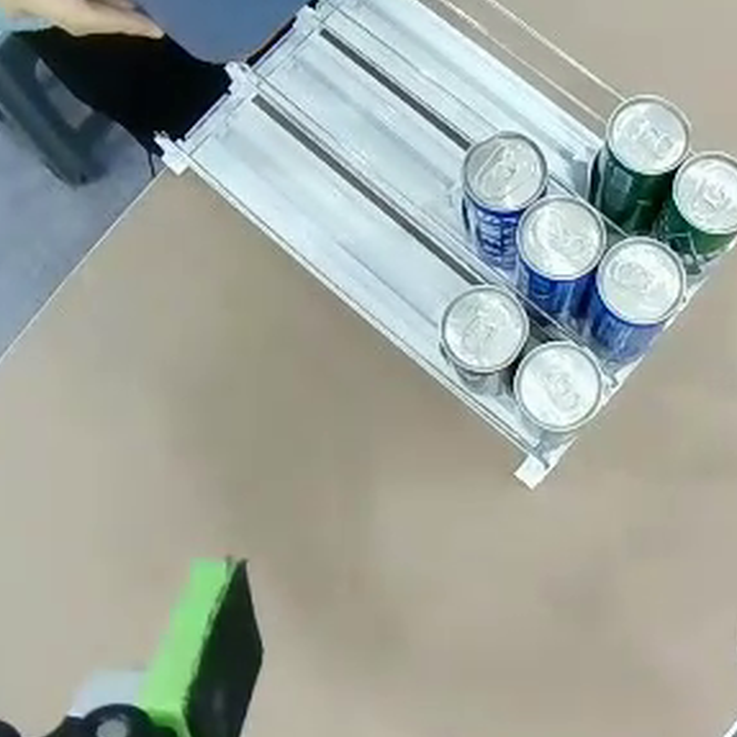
The width across the blue can at 507,173 works out to 1.6 inches.
Measured from the camera, the blue-and-white can at 563,234 is 20.9 inches away.
